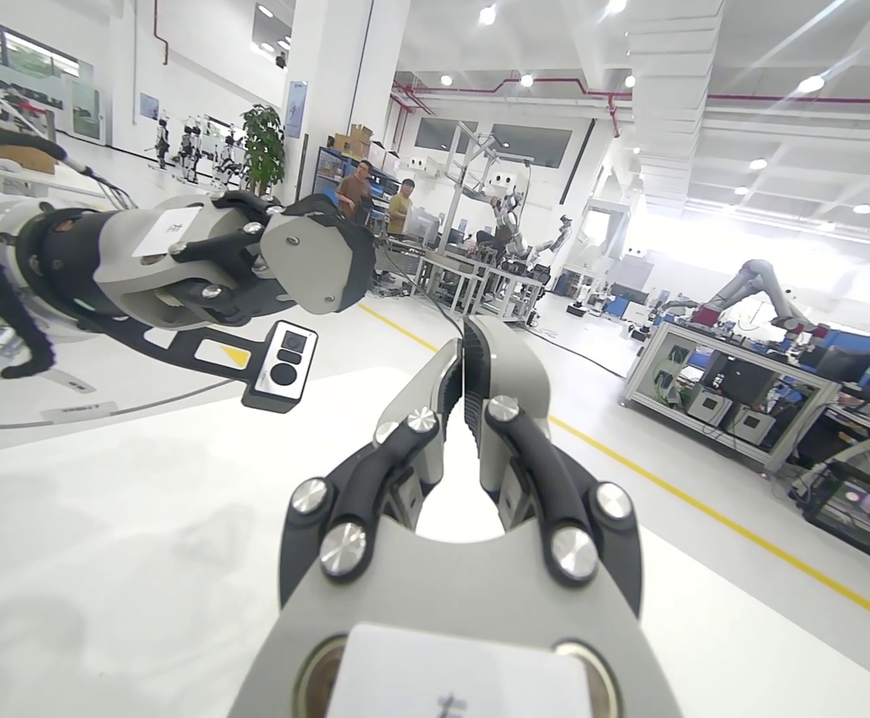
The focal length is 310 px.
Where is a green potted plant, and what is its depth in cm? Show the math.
Location: (264, 145)
Edges: (246, 150), (283, 148)
Size in the image = sqrt((283 - 246)^2 + (150 - 148)^2) = 37 px
Real size: about 52.6 cm
Distance = focal length * real size / size in the image = 310 * 52.6 / 37 = 440.7 cm
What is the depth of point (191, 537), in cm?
28.6
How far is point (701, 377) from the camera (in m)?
3.060
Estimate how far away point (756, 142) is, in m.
4.688
